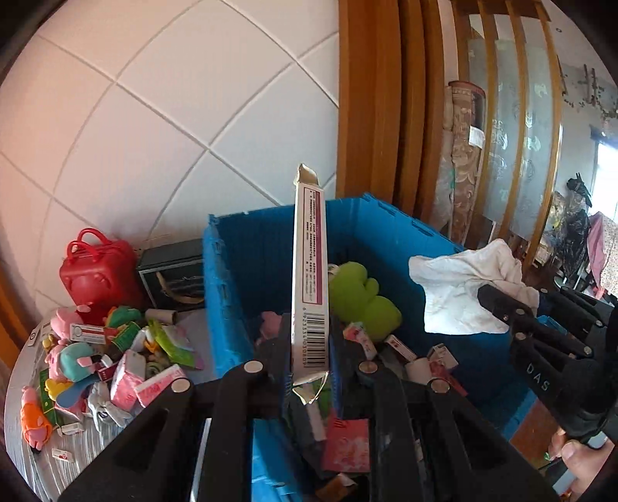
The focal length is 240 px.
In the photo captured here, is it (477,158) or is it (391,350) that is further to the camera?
(477,158)

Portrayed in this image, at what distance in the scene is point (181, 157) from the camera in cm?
61.0

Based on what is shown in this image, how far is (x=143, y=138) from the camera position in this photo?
51.9 centimetres

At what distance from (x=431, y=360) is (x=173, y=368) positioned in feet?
1.661

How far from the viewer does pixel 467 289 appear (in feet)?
0.502

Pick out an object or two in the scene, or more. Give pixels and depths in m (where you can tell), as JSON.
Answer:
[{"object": "round table", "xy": [77, 436]}, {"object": "blue crate", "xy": [220, 294], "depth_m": 0.262}, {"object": "white cloth", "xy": [464, 286], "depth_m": 0.155}, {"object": "red case", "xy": [96, 270]}, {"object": "dark gift bag", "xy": [174, 278], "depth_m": 0.578}, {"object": "green plush", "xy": [359, 297], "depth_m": 0.504}]

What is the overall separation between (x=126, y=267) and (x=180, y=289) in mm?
176

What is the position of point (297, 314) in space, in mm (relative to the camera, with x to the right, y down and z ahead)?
(-5, 23, 102)

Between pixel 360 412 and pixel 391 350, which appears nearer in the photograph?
pixel 360 412

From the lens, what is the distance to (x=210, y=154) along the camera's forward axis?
64.7 centimetres

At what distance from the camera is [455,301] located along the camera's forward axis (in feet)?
0.532

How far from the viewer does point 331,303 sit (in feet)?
1.687

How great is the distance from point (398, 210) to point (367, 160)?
36.8 centimetres

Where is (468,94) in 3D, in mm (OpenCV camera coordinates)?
(761, -788, 714)

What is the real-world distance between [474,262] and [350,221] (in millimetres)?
479

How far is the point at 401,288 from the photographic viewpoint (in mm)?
508

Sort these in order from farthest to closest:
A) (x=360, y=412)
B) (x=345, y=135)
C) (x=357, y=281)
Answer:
(x=345, y=135), (x=357, y=281), (x=360, y=412)

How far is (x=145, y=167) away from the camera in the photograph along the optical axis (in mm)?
568
